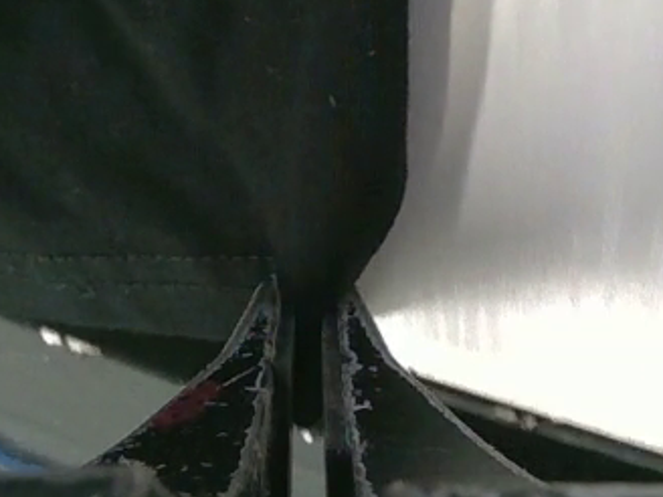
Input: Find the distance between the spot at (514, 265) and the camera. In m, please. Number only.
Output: 0.127
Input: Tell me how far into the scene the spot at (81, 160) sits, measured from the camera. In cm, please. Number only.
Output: 15.3
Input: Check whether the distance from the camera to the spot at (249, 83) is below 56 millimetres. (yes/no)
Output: No.
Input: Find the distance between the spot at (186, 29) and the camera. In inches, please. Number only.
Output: 5.0
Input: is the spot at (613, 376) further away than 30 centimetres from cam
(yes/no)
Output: No.
